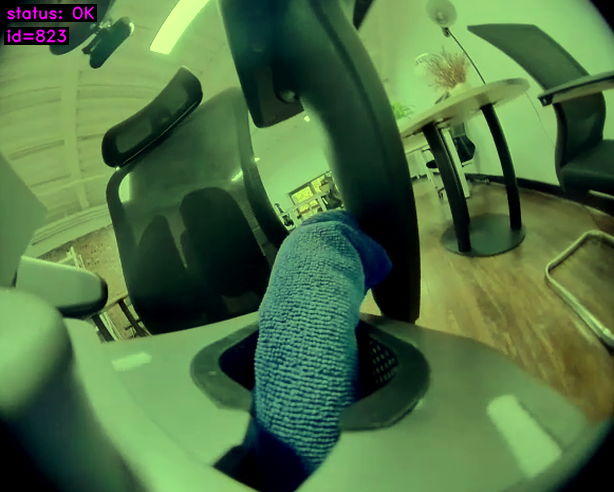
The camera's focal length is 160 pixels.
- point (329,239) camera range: 8cm
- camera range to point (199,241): 28cm
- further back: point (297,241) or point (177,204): point (177,204)
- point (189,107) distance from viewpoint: 26cm
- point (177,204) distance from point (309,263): 36cm
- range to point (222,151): 28cm
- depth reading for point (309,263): 7cm
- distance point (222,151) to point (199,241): 20cm
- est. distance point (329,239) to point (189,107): 49cm
